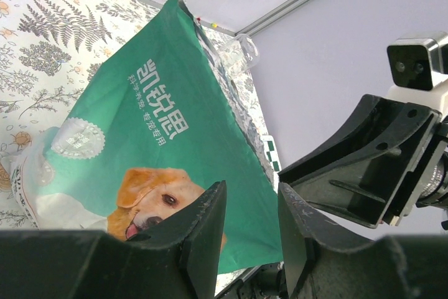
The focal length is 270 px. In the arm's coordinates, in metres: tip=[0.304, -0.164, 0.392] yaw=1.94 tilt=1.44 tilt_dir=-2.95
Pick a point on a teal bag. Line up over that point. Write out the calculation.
Teal bag: pixel (147, 142)
Going straight down, the gripper lands at: (25, 245)
Offset right in the image ≈ -0.010 m (measured parallel to the ground, though from here the point appears right of the landing spot)
Offset up in the image ≈ 0.057 m
Image right, in the arm's axes = (cos(yaw), sin(yaw)) = (cos(1.94), sin(1.94)) = (-0.361, 0.933)
Image up, in the arm's axes = (-sin(yaw), cos(yaw)) = (-0.933, -0.361)
Move = offset right · image right + offset up · image up = -0.010 · (-0.361, 0.933) + 0.057 · (-0.933, -0.361) = (-0.050, -0.030) m
Target = tip + move = (0.304, -0.164) + (-0.050, -0.030) = (0.254, -0.194) m
Distance to move = √((-0.050)² + (-0.030)²) = 0.058 m
Lined up already (within 0.02 m)? 0.058 ≥ 0.02, so no
